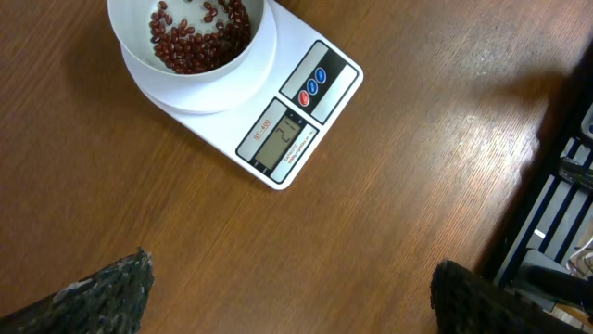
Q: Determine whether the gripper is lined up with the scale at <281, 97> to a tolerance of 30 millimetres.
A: Yes.
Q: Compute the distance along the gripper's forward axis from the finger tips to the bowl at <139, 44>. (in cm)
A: Estimated 20 centimetres.
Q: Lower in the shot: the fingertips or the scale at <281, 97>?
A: The fingertips are lower in the shot.
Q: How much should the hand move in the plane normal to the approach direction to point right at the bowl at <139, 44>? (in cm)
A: Aligning the claw with the bowl at <139, 44> in gripper coordinates takes 13 centimetres left and 5 centimetres up.
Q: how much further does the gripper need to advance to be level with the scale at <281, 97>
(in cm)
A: That'd be 23 centimetres.
